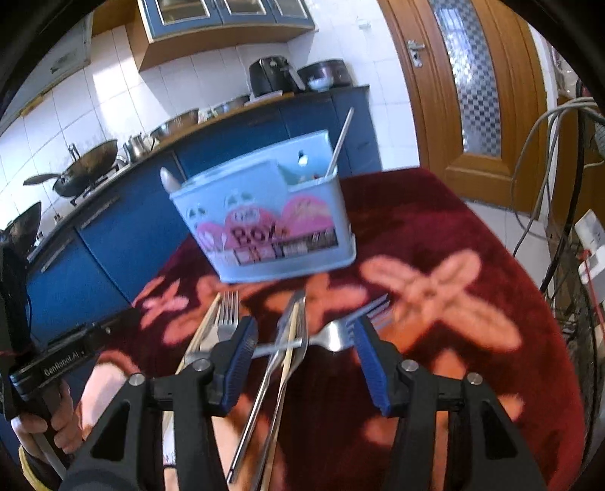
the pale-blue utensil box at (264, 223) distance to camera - 23.5 cm.
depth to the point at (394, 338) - 16.6 cm.
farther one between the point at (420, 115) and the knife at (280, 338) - The point at (420, 115).
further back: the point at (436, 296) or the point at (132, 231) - The point at (132, 231).
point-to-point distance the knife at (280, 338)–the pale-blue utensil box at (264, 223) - 11.6 cm.
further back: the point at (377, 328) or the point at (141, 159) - The point at (141, 159).
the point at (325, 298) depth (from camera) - 22.6 cm.
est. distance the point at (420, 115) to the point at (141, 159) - 142.7 cm.
